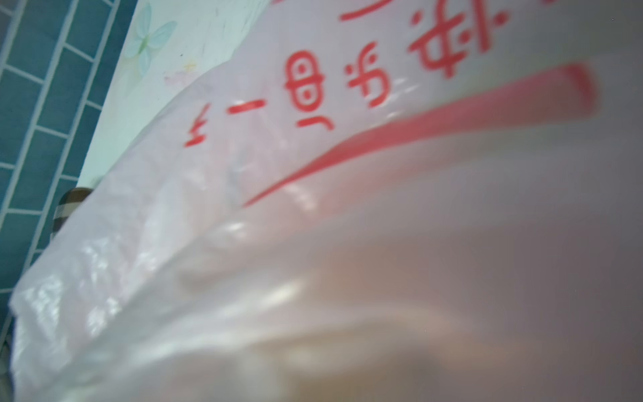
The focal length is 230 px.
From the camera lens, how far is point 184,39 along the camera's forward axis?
0.31m

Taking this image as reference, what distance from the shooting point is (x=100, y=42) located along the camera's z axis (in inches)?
14.24

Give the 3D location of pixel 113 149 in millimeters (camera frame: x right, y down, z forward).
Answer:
(-325, -82, 348)

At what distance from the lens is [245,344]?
17.1cm

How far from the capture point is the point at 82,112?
1.208ft

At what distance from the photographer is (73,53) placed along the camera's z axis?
1.125ft

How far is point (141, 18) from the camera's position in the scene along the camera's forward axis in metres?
0.37

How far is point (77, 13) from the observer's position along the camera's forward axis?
33.6 centimetres

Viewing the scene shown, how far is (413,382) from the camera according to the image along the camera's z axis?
8.1cm

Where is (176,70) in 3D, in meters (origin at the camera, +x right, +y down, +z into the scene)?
(-0.202, -0.174, 0.310)

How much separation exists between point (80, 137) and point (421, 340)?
1.815 feet

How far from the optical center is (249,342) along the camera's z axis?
168 mm

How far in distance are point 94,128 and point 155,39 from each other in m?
0.18

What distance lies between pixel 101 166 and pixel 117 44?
19.7 centimetres

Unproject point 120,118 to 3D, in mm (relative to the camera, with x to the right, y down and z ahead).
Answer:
(-317, -128, 352)

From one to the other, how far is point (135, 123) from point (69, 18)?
170 millimetres
